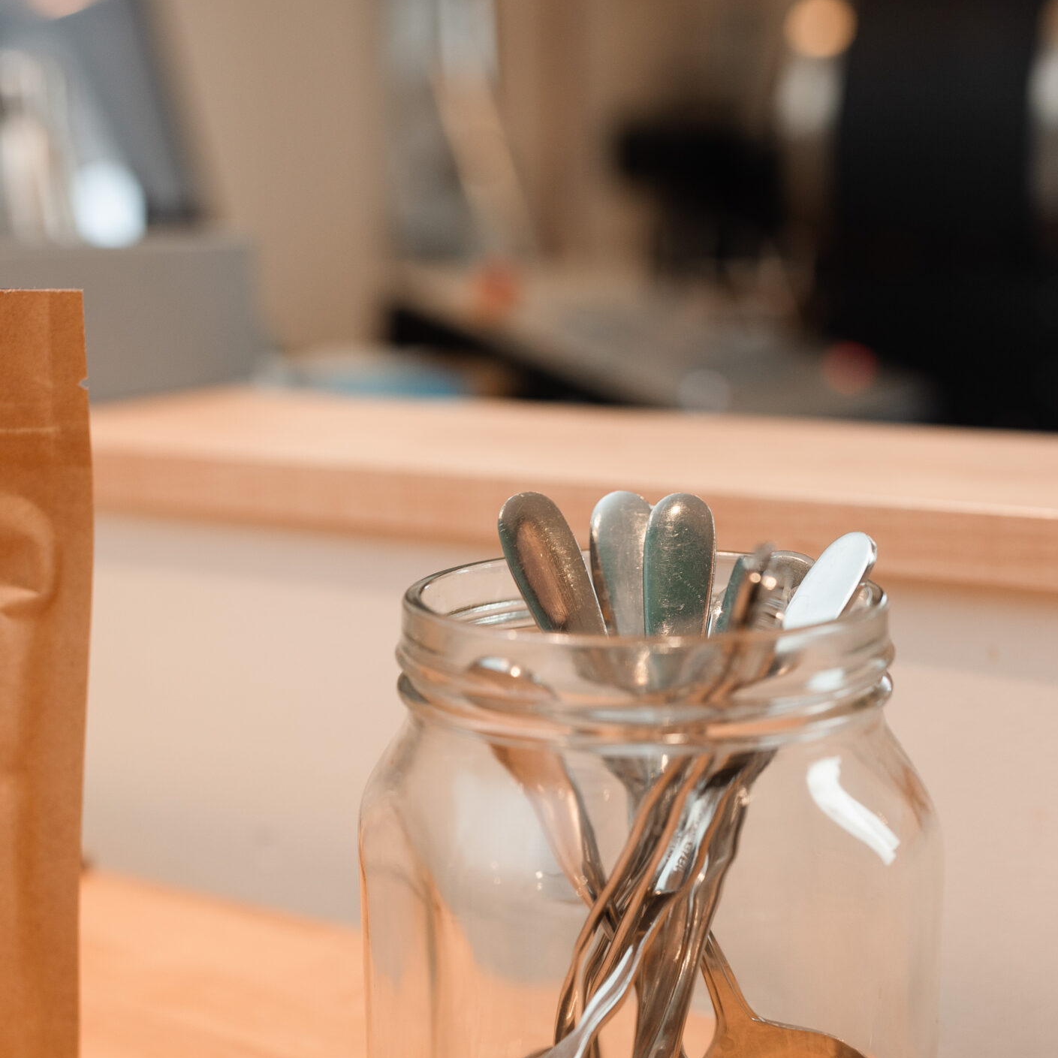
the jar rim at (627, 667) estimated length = 3.2 inches
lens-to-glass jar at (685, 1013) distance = 16.3 inches
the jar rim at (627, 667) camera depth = 15.3 inches
